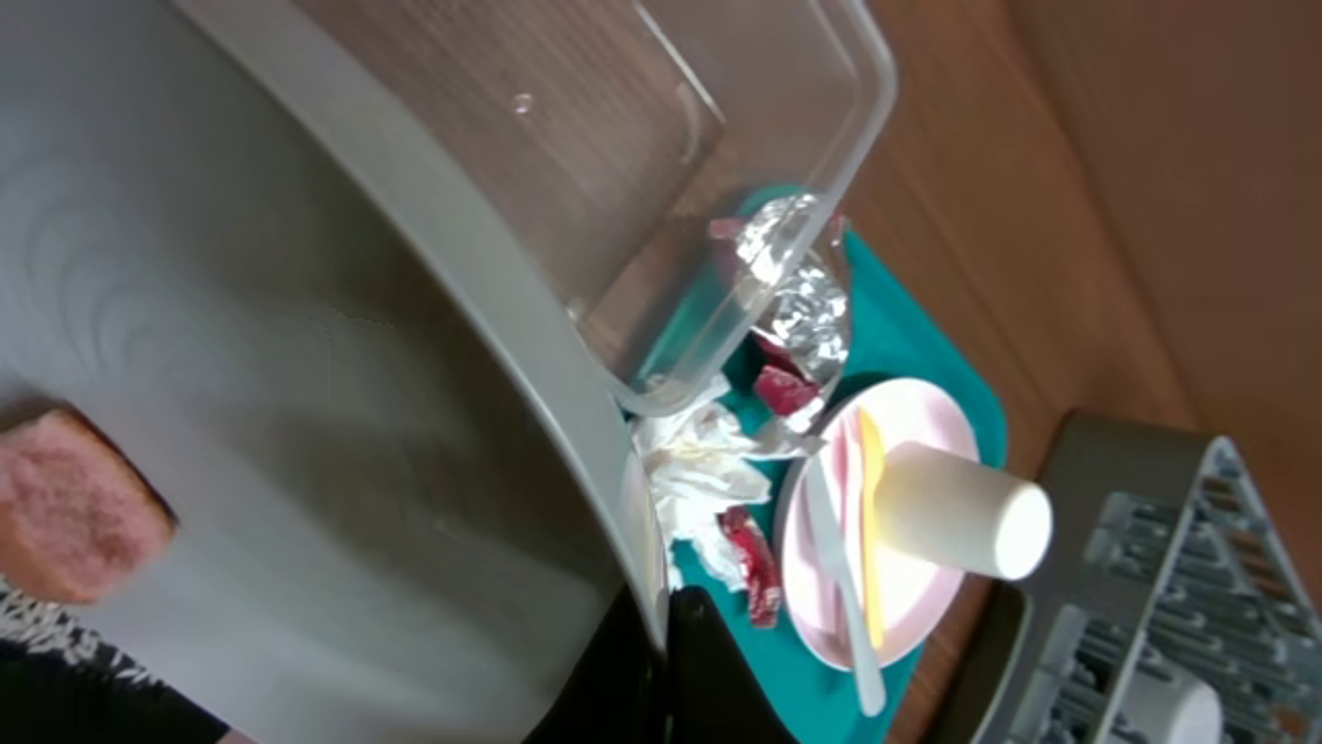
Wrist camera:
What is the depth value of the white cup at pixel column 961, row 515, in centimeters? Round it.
roughly 39cm
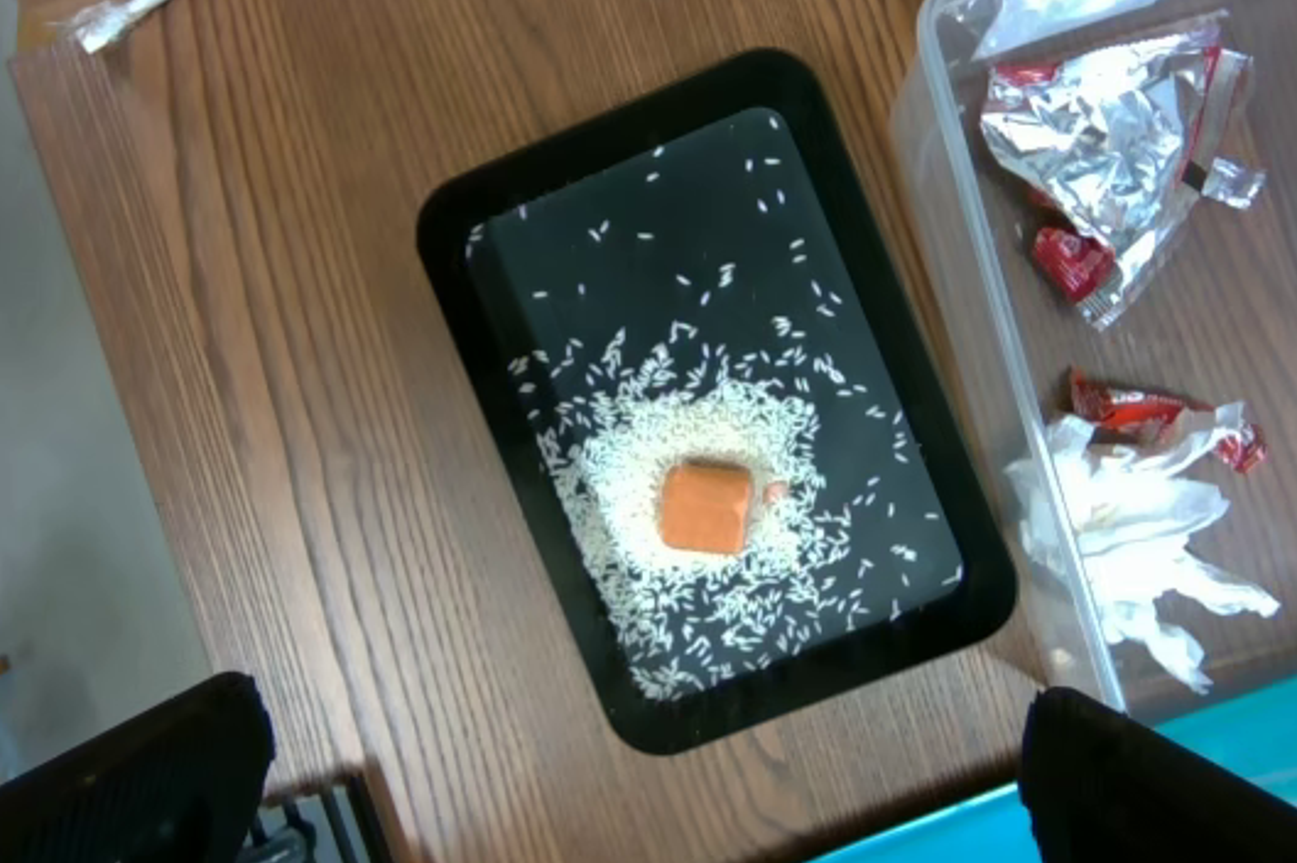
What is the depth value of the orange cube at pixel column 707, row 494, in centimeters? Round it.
roughly 36cm
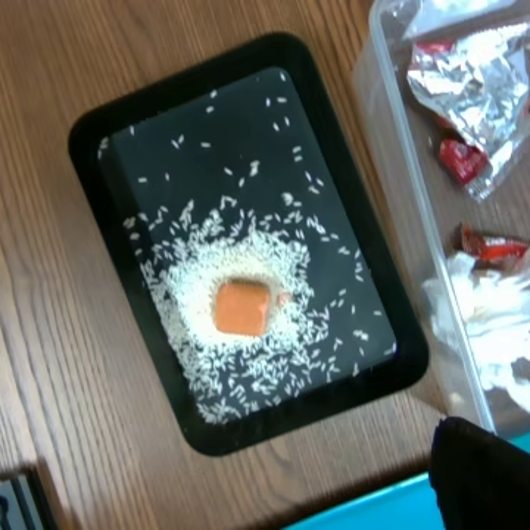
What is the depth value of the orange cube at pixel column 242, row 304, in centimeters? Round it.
roughly 36cm
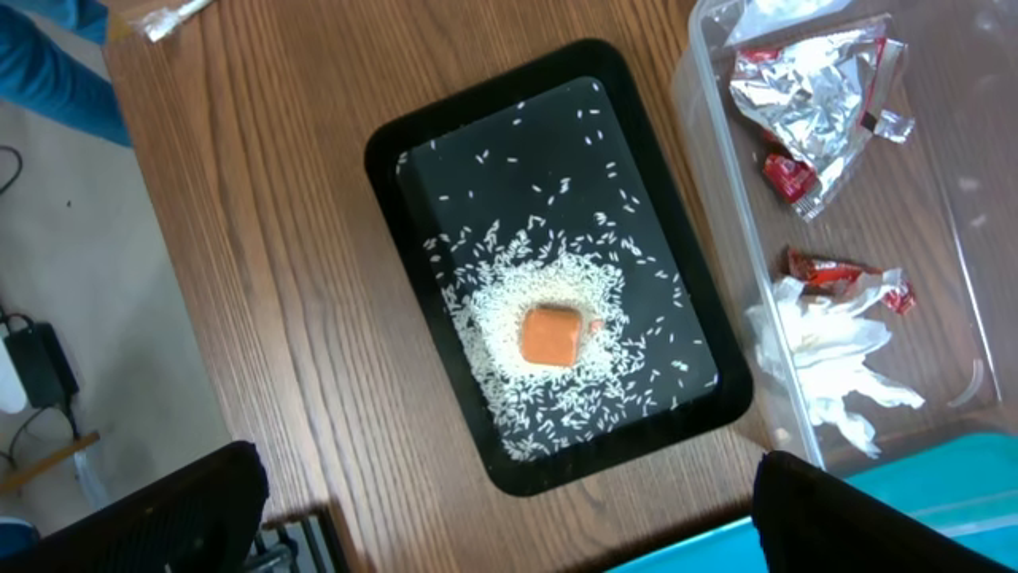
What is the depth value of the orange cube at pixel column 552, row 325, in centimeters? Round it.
roughly 36cm
